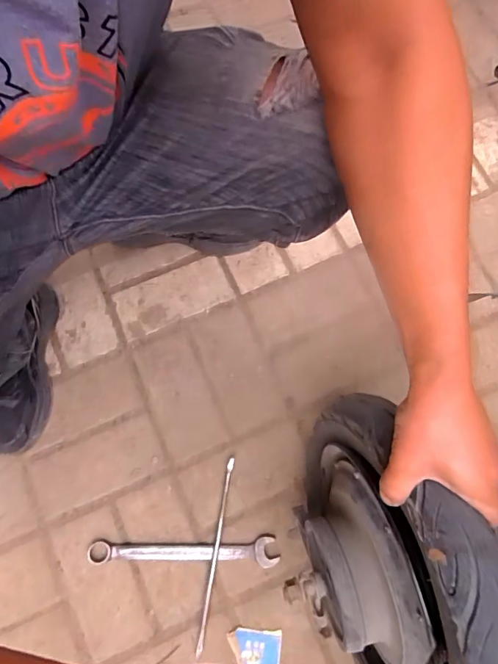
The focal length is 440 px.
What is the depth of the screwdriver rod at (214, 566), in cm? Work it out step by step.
Edge pixels: (232, 455), (197, 659)
Physical span parallel to the image plane ≈ 29.3 cm
Span in the image = √((232 - 197)² + (659 - 455)²) = 207 px
Depth = focal length · physical span / span in the image = 440 · 29.3 / 207 = 62.3 cm
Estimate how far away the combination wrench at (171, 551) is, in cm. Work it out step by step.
Edge pixels: (86, 555), (279, 555)
Physical span parallel to the image plane ≈ 27.5 cm
Span in the image = 279 - 86 = 193 px
Depth = focal length · physical span / span in the image = 440 · 27.5 / 193 = 62.7 cm
